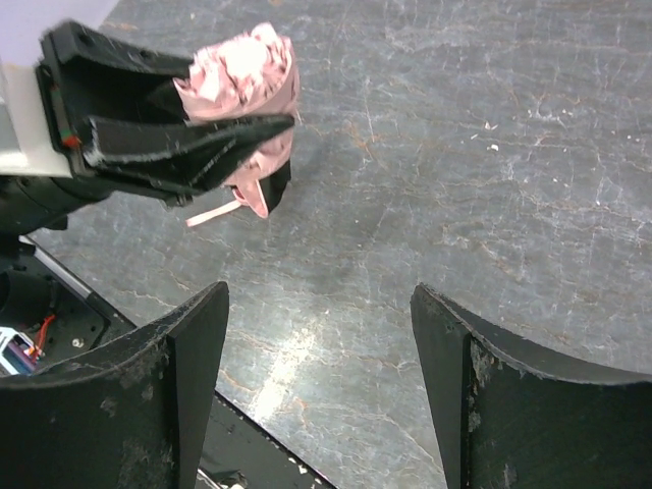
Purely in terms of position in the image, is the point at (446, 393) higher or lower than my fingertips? lower
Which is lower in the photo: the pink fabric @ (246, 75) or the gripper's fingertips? the gripper's fingertips
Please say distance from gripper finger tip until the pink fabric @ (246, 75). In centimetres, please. 13.7 cm
